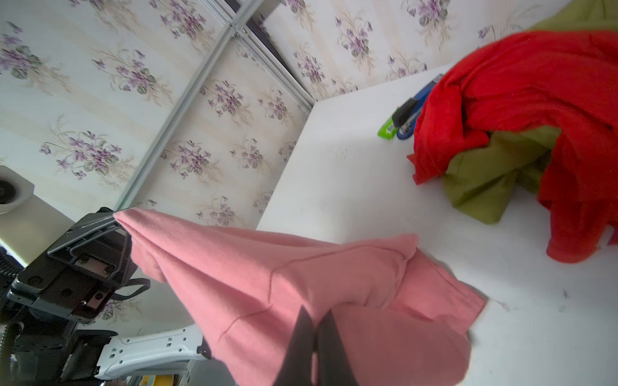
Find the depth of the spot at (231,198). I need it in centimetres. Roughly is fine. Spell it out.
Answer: eighty-one centimetres
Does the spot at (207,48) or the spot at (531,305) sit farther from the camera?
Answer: the spot at (207,48)
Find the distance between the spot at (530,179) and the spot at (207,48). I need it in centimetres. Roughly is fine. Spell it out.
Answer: eighty-seven centimetres
